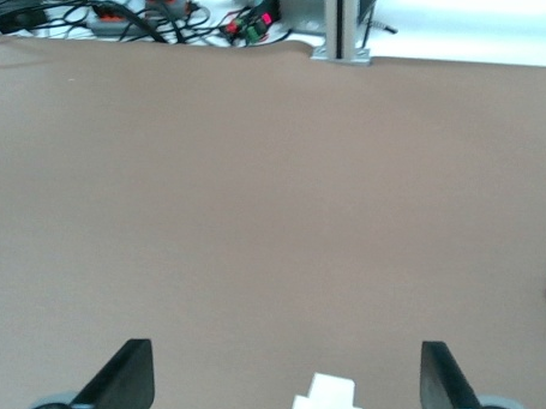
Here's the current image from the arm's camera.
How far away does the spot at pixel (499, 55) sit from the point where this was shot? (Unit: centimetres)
The depth is 64.4 centimetres.
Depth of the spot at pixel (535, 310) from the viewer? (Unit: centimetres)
The spot at pixel (535, 310) sits about 33.0 centimetres away.
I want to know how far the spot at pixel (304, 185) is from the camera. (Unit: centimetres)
45.5 centimetres or so.
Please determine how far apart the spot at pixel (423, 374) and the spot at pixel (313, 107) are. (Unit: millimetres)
446 millimetres or so.
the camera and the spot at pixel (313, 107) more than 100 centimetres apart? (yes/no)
no
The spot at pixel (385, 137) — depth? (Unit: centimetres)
About 50.1 centimetres.
